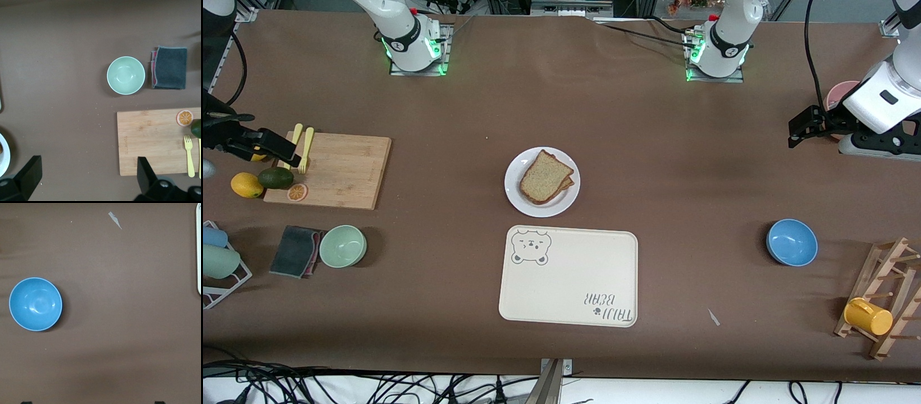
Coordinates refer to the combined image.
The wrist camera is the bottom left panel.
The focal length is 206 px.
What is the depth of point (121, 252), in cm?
54.7
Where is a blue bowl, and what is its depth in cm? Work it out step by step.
Location: (36, 303)
Opposite edges: (8, 304), (62, 304)
Size in pixels = 62 - 8 = 54 px
Physical size: about 13.3 cm
Depth = focal length * physical size / size in pixels = 206 * 13.3 / 54 = 50.7 cm
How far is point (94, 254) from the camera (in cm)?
54.8
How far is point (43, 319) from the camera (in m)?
0.550
